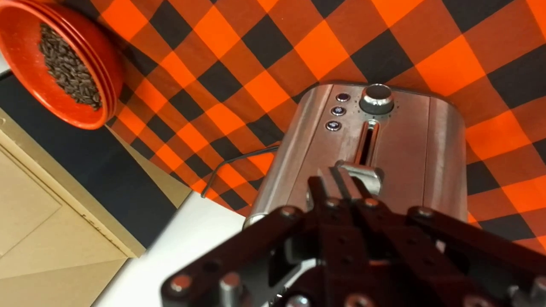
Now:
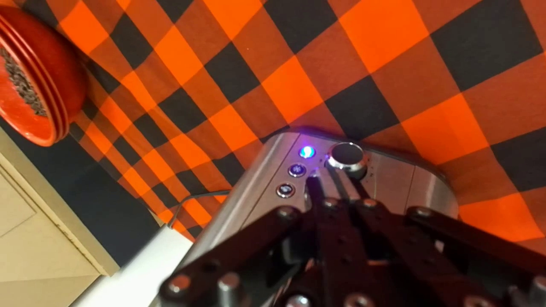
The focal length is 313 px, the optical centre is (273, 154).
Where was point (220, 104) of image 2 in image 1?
[256, 71]
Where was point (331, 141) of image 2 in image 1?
[360, 87]
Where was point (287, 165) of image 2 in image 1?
[329, 108]
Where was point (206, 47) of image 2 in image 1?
[243, 21]
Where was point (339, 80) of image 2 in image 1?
[362, 36]
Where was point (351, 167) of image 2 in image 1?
[382, 101]
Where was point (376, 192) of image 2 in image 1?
[402, 120]
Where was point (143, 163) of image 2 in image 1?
[178, 138]
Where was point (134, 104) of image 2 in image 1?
[171, 83]
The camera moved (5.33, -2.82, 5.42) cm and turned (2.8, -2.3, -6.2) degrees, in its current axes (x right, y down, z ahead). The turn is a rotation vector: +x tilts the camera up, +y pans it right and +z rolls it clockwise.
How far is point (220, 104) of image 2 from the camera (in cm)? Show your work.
Same point in image 1: (256, 71)
Lens distortion: small
Without the rotation = (256, 71) rotated by (-2.8, 2.3, 6.2) degrees = (277, 87)
Parallax in x = 277 - 220 = 57 px
Pixels from centre = 277 - 273 = 4 px
Depth = (focal length · move right - pixels from centre · move ahead) / parallax = (313 · 5.33 - 4 · 5.42) / 57 = (1668.29 - 21.68) / 57 = 1646.61 / 57 = 28.9 cm
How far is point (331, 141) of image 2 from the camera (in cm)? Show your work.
Same point in image 1: (360, 87)
Lens distortion: small
Without the rotation = (360, 87) rotated by (-2.8, 2.3, 6.2) degrees = (379, 113)
Parallax in x = 379 - 331 = 48 px
Pixels from centre = 379 - 273 = 106 px
Depth = (focal length · move right - pixels from centre · move ahead) / parallax = (313 · 5.33 - 106 · 5.42) / 48 = (1668.29 - 574.52) / 48 = 1093.77 / 48 = 22.8 cm
